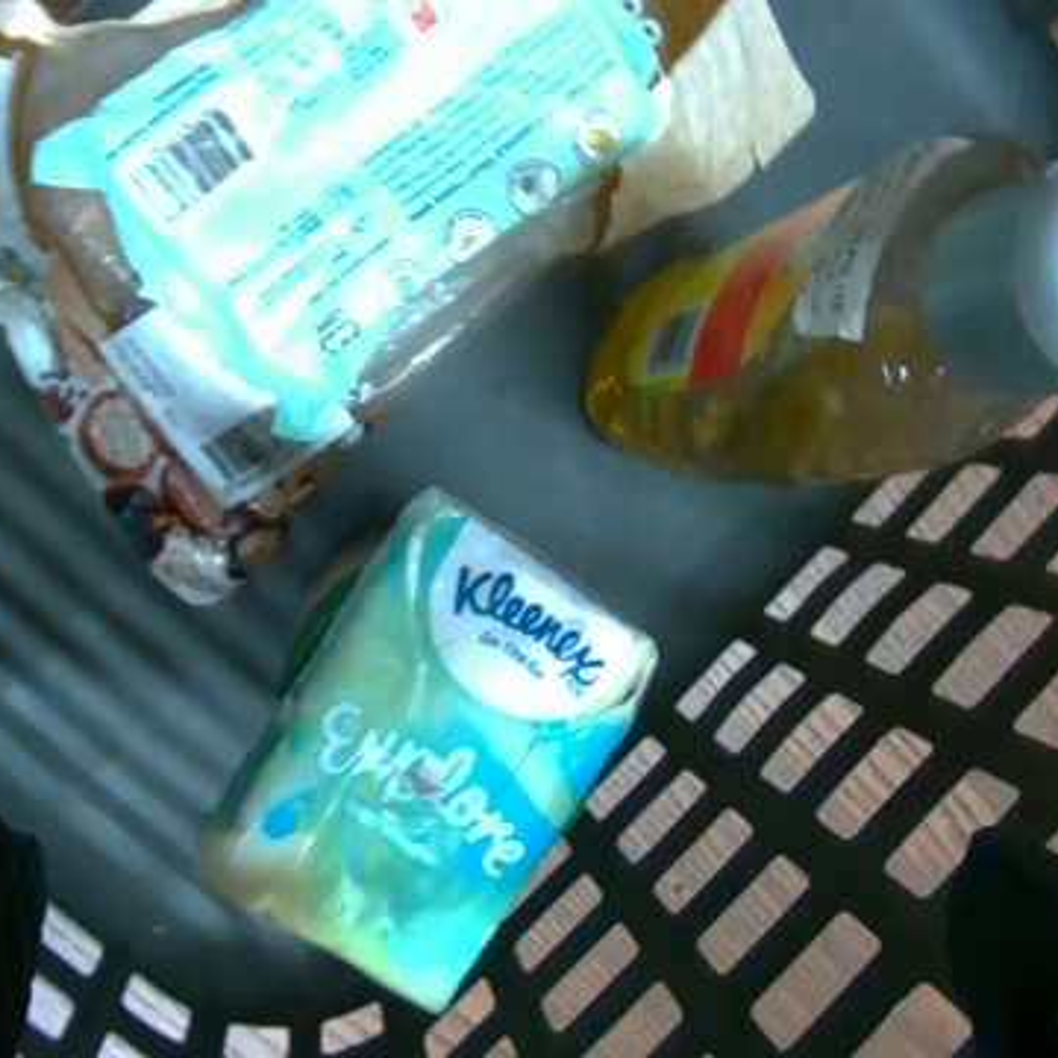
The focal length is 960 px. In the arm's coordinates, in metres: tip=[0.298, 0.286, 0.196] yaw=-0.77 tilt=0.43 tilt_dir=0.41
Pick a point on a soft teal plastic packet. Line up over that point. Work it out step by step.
Soft teal plastic packet: pixel (354, 133)
Spot straight below the gripper: (414, 712)
Offset right in the image ≈ -0.009 m
Offset up in the image ≈ 0.110 m
Image right, in the arm's axes = (cos(yaw), sin(yaw)) = (cos(-0.77), sin(-0.77)) = (0.718, -0.696)
Image up, in the arm's axes = (-sin(yaw), cos(yaw)) = (0.696, 0.718)
Move = offset right × image right + offset up × image up = -0.009 × (0.718, -0.696) + 0.110 × (0.696, 0.718) = (0.070, 0.085) m
Goal = tip + move = (0.298, 0.286) + (0.070, 0.085) = (0.368, 0.371) m
Distance to move = √(0.070² + 0.085²) = 0.110 m
Lined up to begin with (within 0.02 m)? 0.110 ≥ 0.02, so no
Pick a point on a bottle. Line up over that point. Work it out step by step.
Bottle: pixel (839, 351)
Spot straight below the gripper: (414, 712)
Offset right in the image ≈ 0.064 m
Offset up in the image ≈ 0.059 m
Image right, in the arm's axes = (cos(yaw), sin(yaw)) = (cos(-0.77), sin(-0.77)) = (0.718, -0.696)
Image up, in the arm's axes = (-sin(yaw), cos(yaw)) = (0.696, 0.718)
Move = offset right × image right + offset up × image up = 0.064 × (0.718, -0.696) + 0.059 × (0.696, 0.718) = (0.087, -0.002) m
Goal = tip + move = (0.298, 0.286) + (0.087, -0.002) = (0.385, 0.284) m
Distance to move = √(0.087² + (-0.002)²) = 0.087 m
Lined up to begin with (within 0.02 m)? 0.087 ≥ 0.02, so no
